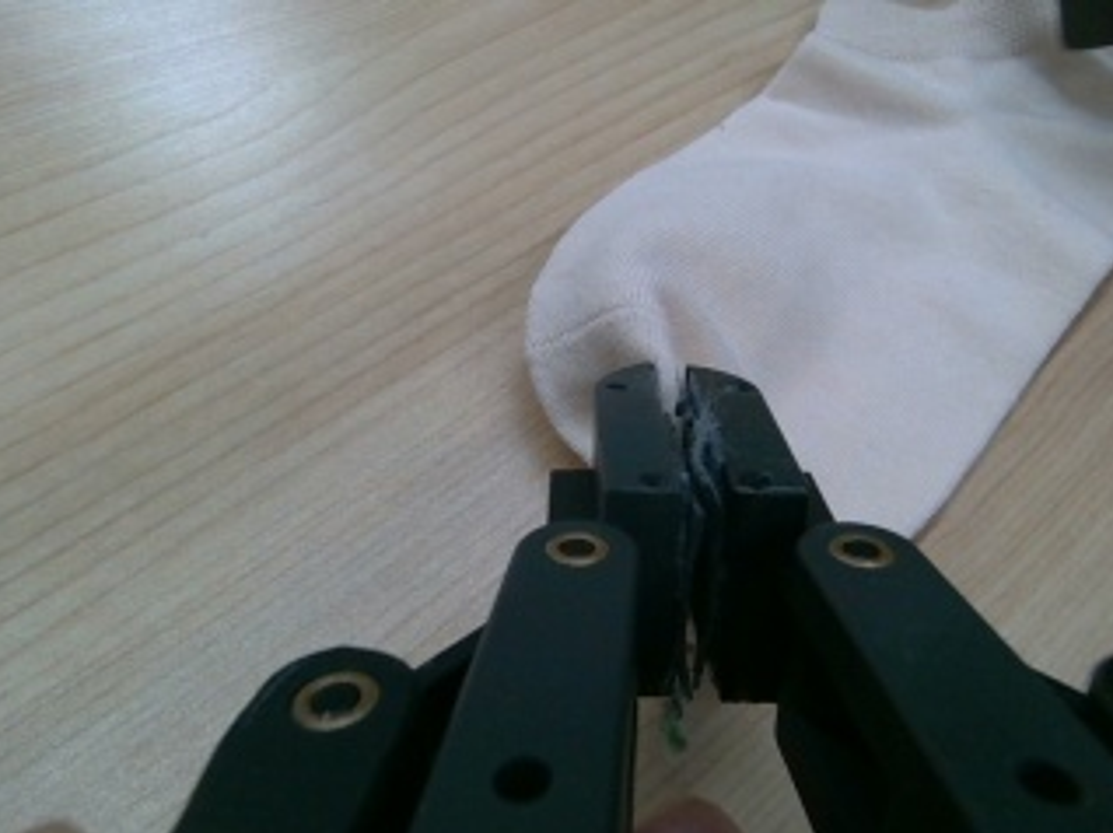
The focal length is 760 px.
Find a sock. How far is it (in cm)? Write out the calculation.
Position in the image: (859, 253)
Edge pixels: (718, 129), (1014, 396)
Span in the image = √((1014 - 718)² + (396 - 129)²) = 399 px
True span ≈ 8.1 cm
Depth = focal length × true span / span in the image = 760 × 8.1 / 399 = 15.4 cm
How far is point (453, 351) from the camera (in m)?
0.13
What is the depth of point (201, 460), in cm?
11.4
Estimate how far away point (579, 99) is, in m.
0.17
